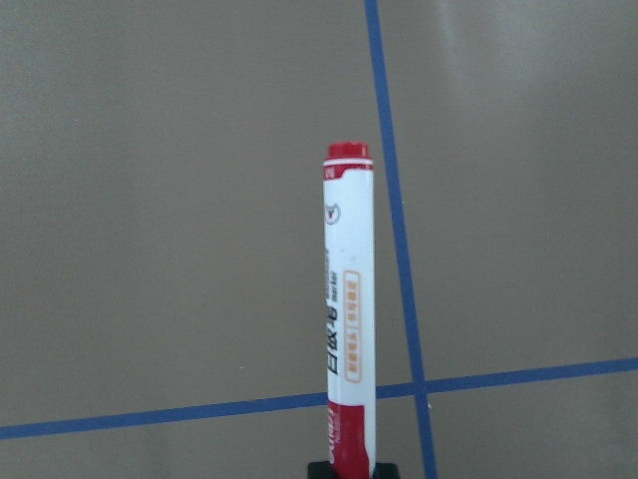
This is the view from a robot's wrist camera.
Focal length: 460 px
Compute the depth of point 625,375 in camera coordinates. [mm] Answer in a sentence.
Relative to the camera, point 625,375 sits at a depth of 367 mm.

Estimate the distance between the camera and point 248,239. [mm] Answer in a sentence.
From where the picture was taken, point 248,239 is about 372 mm away.

Tell me the distance from the camera to point 219,294. [mm] Answer in a sentence.
Point 219,294 has a depth from the camera of 370 mm.

I'd like to know the distance between point 219,294 and point 625,375. [mm] Answer in a sentence.
distance from point 219,294 to point 625,375 is roughly 330 mm

Point 563,400 is how far from the camera? [mm] Answer in a sentence.
From the look of it, point 563,400 is 367 mm from the camera.

So how far away from us is point 612,192 in this picture? [mm] Answer in a sentence.
Point 612,192 sits 375 mm from the camera.

What distance separates point 25,322 from the camera? [mm] Answer in a sentence.
The camera sees point 25,322 at a depth of 370 mm.

